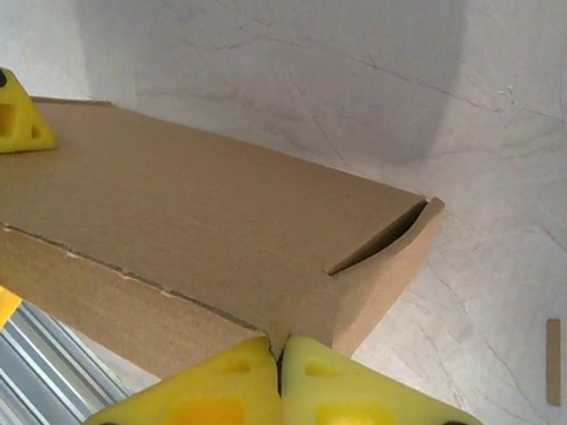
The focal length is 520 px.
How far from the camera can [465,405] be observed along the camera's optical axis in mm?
260

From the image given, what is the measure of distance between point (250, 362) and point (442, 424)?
3.0 centimetres

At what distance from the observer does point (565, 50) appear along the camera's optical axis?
218 millimetres

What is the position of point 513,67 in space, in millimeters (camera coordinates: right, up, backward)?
(102, 64, -226)

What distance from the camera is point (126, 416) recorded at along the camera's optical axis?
0.223 feet

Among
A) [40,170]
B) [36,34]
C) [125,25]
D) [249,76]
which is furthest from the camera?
[36,34]

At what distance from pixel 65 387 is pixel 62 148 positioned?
0.241m

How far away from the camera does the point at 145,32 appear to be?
0.295 meters

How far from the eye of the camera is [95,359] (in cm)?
34.9

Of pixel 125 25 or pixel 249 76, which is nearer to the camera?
pixel 249 76

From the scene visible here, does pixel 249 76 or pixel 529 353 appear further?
pixel 249 76

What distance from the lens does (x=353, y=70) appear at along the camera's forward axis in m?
0.254

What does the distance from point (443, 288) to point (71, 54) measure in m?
0.260

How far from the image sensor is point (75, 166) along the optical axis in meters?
0.165

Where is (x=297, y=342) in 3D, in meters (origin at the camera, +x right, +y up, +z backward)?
(0.002, -0.022, -0.090)

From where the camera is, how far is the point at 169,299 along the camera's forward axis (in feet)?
0.332

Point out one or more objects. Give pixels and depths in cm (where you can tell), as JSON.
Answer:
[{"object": "box", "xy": [186, 212]}, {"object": "small brown strip", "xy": [554, 361], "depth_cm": 24.0}]

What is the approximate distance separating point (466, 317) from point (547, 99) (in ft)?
0.351
